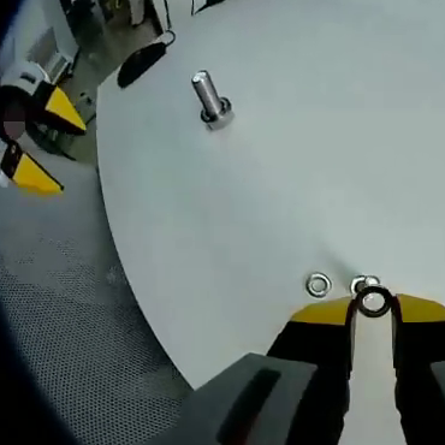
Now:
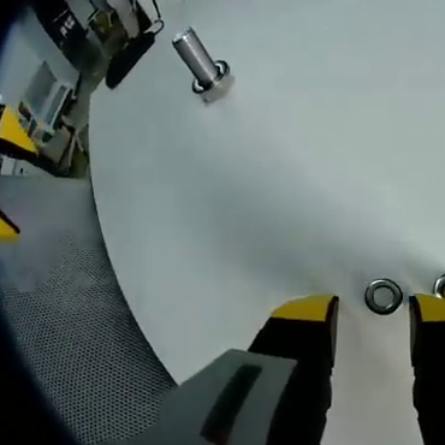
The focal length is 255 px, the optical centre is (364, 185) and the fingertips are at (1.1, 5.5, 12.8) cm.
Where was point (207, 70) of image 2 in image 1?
[214, 105]
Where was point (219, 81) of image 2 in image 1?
[223, 115]
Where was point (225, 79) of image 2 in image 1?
[227, 114]
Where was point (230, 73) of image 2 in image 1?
[231, 110]
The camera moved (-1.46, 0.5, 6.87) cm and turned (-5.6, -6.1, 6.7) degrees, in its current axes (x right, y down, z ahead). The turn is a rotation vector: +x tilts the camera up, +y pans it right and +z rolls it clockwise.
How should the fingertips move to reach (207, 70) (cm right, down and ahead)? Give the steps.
In image 1: (214, 105)
Lens distortion: too large to triangulate
Depth by eye ≈ 15.6 cm
Right of the camera ≈ -12.2 cm
Down from the camera ≈ -9.0 cm
Offset = (right, down, depth) - fingertips = (-12.2, -9.0, 15.6) - (1.1, 5.5, 12.8) = (-13.3, -14.5, 2.8) cm
Between the fingers? no
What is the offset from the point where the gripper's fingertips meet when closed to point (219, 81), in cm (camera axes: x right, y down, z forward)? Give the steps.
In image 1: (223, 115)
Lens distortion: too large to triangulate
Depth by eye ≈ 16.7 cm
Right of the camera ≈ -11.5 cm
Down from the camera ≈ -8.3 cm
Offset = (right, down, depth) - fingertips = (-11.5, -8.3, 16.7) - (1.1, 5.5, 12.8) = (-12.6, -13.8, 3.9) cm
Between the fingers? no
